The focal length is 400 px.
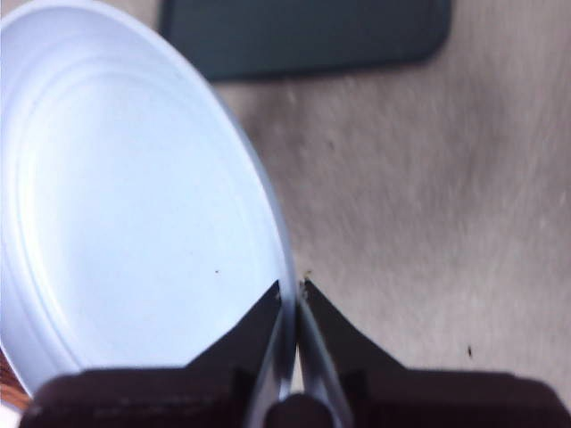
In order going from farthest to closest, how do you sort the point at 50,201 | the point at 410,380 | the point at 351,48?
the point at 351,48 → the point at 50,201 → the point at 410,380

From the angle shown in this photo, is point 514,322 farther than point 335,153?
No

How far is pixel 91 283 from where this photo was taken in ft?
0.661

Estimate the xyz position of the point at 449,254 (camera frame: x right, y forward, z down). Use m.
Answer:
(0.102, 0.262, 0.027)

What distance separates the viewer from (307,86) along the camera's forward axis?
12.58 inches

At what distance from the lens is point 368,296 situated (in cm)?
28.2

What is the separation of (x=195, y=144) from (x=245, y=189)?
0.027 m

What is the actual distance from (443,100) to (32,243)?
263mm

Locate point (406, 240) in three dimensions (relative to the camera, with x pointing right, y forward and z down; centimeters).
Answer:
(7.8, 27.5, 1.9)

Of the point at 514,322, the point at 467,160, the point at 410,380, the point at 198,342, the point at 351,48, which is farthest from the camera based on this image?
the point at 351,48

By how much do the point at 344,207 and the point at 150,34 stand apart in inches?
7.51

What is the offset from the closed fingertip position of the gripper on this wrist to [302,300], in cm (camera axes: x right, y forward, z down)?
(0.2, -0.9, -0.5)

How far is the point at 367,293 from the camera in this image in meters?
0.283

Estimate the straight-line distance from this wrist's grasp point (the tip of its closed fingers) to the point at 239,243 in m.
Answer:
0.042

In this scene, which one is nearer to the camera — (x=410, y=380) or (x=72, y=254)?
(x=410, y=380)

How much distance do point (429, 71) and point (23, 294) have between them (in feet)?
0.928

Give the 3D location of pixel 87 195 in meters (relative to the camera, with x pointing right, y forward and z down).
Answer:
(-0.096, 0.189, -0.008)

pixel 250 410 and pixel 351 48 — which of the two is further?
pixel 351 48

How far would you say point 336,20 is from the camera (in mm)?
309

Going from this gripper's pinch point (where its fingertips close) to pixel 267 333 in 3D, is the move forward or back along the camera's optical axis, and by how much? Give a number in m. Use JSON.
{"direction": "back", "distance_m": 0.030}

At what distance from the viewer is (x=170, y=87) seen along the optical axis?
0.488 ft

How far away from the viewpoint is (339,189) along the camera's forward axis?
0.300 metres

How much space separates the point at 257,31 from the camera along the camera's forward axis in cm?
34.1

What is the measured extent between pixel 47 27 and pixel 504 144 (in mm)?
250

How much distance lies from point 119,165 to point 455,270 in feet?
0.679

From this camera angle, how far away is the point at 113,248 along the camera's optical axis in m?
0.190

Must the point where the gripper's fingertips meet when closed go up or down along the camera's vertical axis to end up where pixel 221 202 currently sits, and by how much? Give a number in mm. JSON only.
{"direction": "up", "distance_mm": 33}
